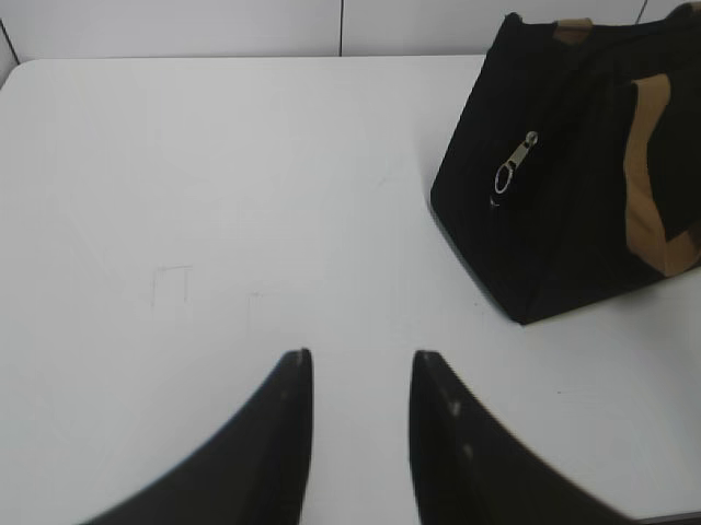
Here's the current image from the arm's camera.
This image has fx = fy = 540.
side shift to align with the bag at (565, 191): 13.1 cm right
